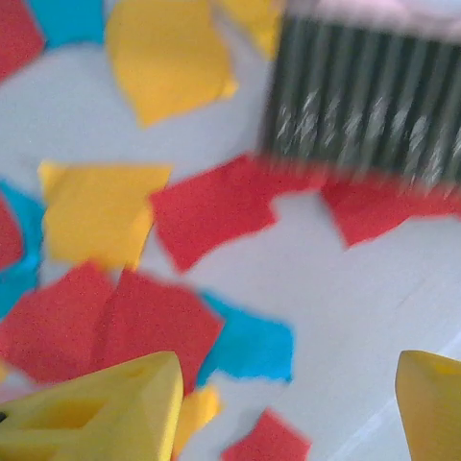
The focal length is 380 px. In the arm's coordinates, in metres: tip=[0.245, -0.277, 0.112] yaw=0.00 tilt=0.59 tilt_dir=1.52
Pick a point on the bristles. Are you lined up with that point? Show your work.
Bristles: pixel (426, 125)
Spot straight below the gripper: (283, 326)
Offset right in the picture ≈ 0.049 m
Offset up in the picture ≈ 0.074 m
Picture right, in the arm's axes = (cos(yaw), sin(yaw)) = (cos(0.00), sin(0.00)) = (1.000, 0.000)
Picture up, in the arm's axes = (-sin(yaw), cos(yaw)) = (0.000, 1.000)
Move = offset right × picture right + offset up × picture up = 0.049 × (1.000, 0.000) + 0.074 × (0.000, 1.000) = (0.049, 0.074) m
Goal = tip + move = (0.245, -0.277) + (0.049, 0.074) = (0.294, -0.203) m
Length of the move = √(0.049² + 0.074²) = 0.089 m
Lined up (within 0.02 m)? 0.089 ≥ 0.02, so no
